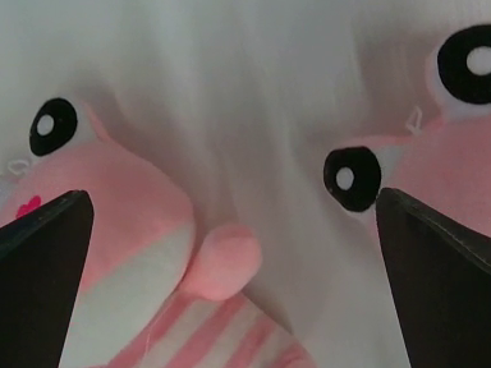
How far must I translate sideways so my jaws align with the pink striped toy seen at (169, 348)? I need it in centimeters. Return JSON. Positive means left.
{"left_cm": 2.6}
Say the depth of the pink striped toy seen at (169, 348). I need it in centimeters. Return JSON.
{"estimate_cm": 21.4}
